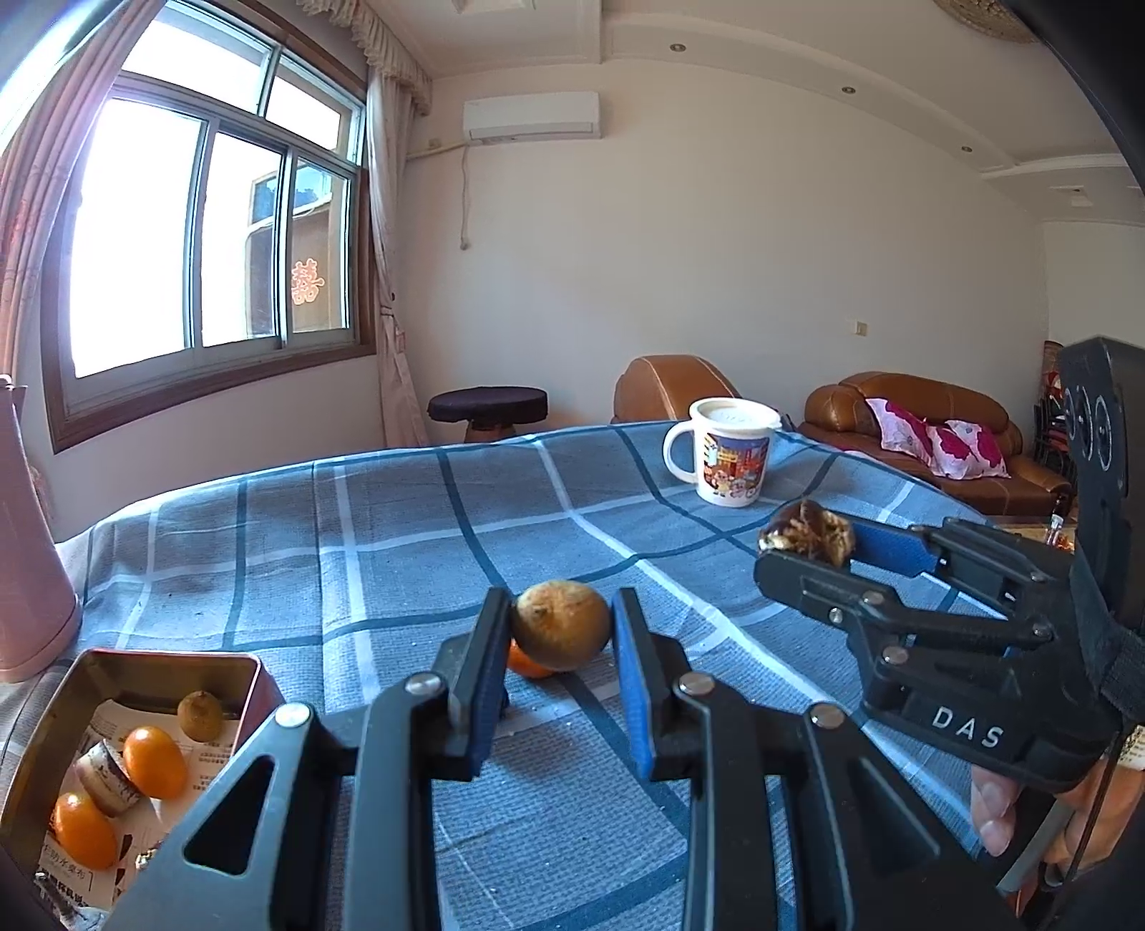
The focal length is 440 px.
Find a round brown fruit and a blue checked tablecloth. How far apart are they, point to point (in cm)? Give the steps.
Round brown fruit: pixel (562, 625), depth ≈ 10.8 cm
Blue checked tablecloth: pixel (401, 545), depth ≈ 35.3 cm
Offset across the image ≈ 13.5 cm
Depth offset = 35.3 − 10.8 = 24.5 cm
Distance = √(offset across the image² + depth offset²) = √(13.5² + 24.5²) = 28.0 cm
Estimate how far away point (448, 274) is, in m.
2.288
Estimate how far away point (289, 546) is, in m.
0.320
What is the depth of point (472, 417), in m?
2.025
